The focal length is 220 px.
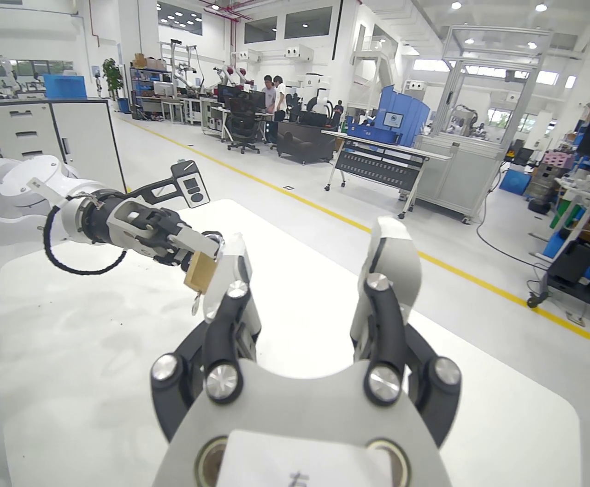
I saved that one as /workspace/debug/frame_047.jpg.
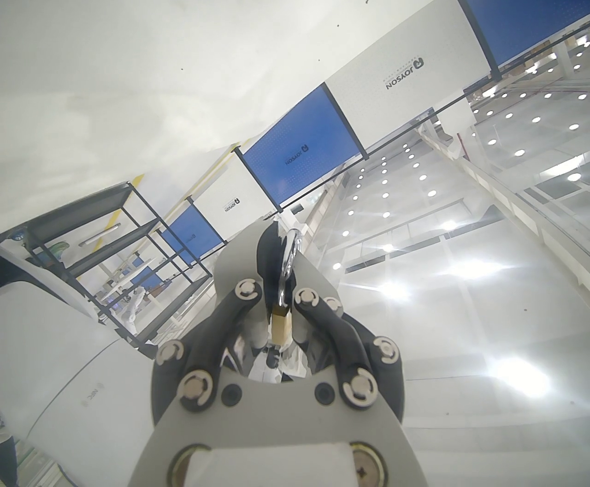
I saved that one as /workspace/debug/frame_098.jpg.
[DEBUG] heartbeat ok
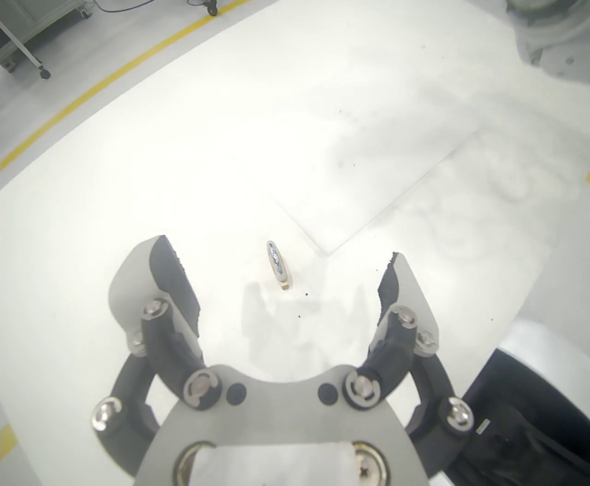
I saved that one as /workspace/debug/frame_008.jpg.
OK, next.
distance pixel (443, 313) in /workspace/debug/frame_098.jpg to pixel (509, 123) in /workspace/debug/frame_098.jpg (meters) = 5.2
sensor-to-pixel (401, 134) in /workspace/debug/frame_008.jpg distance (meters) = 0.3
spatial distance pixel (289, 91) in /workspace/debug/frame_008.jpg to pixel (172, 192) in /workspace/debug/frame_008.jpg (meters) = 0.2
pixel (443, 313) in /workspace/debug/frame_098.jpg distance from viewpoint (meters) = 3.8
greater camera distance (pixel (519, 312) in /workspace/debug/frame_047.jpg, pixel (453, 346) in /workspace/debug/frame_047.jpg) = pixel (519, 312) in /workspace/debug/frame_047.jpg
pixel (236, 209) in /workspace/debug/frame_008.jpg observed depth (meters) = 0.3
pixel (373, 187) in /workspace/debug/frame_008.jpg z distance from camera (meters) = 0.3
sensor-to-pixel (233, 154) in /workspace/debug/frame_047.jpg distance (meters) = 4.4
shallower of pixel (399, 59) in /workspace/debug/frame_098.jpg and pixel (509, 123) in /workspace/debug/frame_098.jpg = pixel (399, 59) in /workspace/debug/frame_098.jpg
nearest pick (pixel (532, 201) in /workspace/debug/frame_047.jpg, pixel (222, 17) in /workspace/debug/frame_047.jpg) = pixel (532, 201) in /workspace/debug/frame_047.jpg
